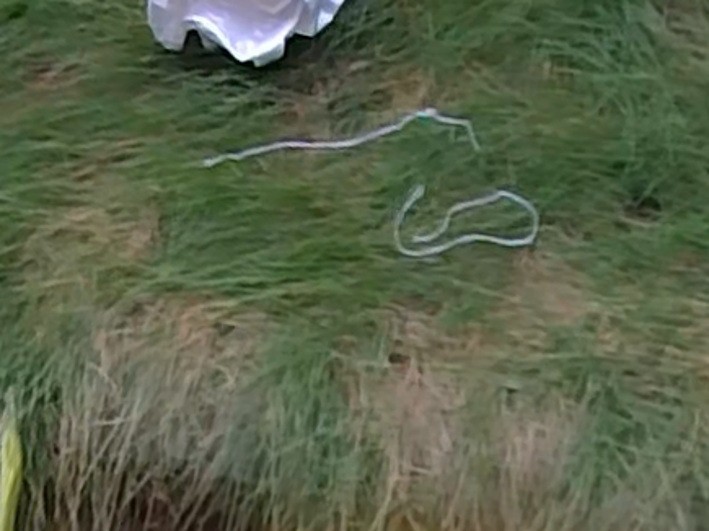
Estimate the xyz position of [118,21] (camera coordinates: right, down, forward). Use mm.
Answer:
(-222, -228, 987)

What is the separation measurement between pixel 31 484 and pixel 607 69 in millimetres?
614

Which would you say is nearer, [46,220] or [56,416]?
[56,416]

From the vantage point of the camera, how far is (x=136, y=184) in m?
0.890

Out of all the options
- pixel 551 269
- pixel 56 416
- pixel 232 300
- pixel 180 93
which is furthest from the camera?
pixel 180 93

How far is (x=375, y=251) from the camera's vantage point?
32.33 inches

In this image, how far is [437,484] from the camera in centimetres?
69.2

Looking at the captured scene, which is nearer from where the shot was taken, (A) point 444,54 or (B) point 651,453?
(B) point 651,453

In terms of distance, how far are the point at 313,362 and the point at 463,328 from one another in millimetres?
132

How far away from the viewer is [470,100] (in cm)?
94.6

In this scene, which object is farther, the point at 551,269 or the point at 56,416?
the point at 551,269

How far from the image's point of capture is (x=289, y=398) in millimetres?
700

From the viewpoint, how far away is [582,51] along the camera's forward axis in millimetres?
987

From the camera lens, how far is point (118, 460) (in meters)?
0.688

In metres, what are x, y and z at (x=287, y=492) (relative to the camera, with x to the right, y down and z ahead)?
(-0.043, 0.143, 0.684)

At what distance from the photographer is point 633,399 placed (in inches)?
28.03

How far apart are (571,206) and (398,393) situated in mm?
270

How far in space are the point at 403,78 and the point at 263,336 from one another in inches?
13.46

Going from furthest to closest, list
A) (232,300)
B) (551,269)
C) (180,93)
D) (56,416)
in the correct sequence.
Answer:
(180,93)
(551,269)
(232,300)
(56,416)

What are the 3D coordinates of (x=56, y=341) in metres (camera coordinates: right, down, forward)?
(-0.196, 0.050, 0.699)

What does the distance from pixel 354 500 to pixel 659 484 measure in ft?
0.627

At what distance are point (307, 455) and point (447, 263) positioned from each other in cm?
22.5

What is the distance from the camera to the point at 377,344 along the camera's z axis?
0.732 m
